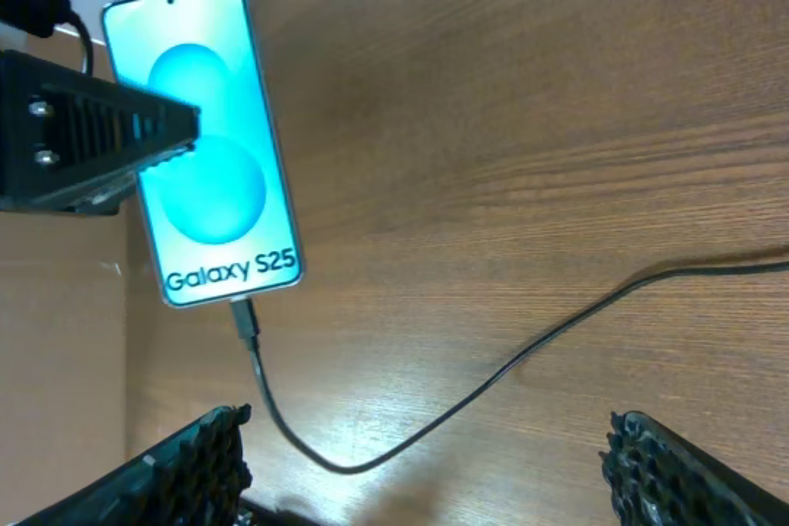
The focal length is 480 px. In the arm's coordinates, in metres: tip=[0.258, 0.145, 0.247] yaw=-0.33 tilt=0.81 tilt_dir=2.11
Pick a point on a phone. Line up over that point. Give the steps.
Phone: pixel (180, 41)
Where the gripper would land: (682, 338)
Error right in the image ~ -0.162 m
Error up in the image ~ 0.142 m
Image right, in the arm's axes = (cos(yaw), sin(yaw)) = (cos(-0.33), sin(-0.33)) = (0.946, -0.324)
Image up, in the arm's axes = (-sin(yaw), cos(yaw)) = (0.324, 0.946)
Move = error right * image right + error up * image up = -0.162 * (0.946, -0.324) + 0.142 * (0.324, 0.946) = (-0.107, 0.187) m
New position = tip + move = (0.258, 0.145) + (-0.107, 0.187) = (0.151, 0.332) m
Length of the move = sqrt((-0.107)**2 + 0.187**2) = 0.215 m
Lined up before moving (within 0.02 m)? 0.215 >= 0.02, so no
